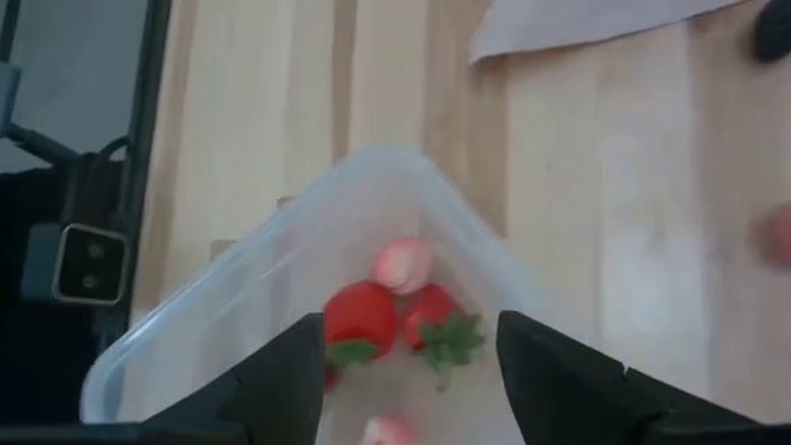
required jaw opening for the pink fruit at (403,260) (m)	0.03
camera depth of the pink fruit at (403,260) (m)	0.22
